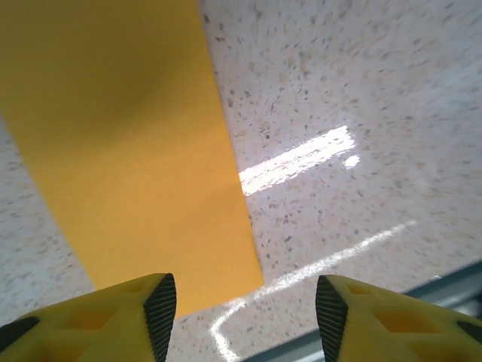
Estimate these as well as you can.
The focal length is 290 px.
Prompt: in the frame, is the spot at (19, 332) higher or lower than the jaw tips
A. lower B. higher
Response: A

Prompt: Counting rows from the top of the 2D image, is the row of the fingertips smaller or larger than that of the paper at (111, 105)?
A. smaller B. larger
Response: B

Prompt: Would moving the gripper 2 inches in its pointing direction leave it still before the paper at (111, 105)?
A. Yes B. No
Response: A

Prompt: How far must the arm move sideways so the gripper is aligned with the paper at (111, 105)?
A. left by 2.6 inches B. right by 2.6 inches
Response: A

